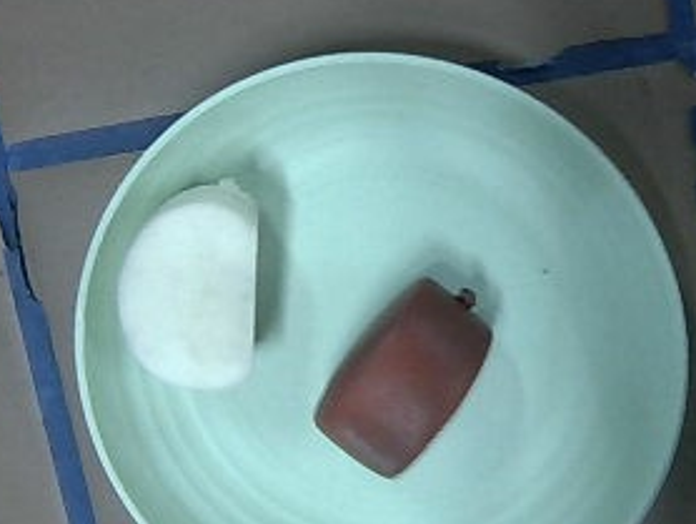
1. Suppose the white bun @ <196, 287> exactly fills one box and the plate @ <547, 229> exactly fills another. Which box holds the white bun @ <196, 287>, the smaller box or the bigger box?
the smaller box
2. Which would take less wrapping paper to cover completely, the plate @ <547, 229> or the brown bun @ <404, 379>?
the brown bun
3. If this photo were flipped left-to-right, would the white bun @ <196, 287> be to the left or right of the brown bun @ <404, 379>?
right
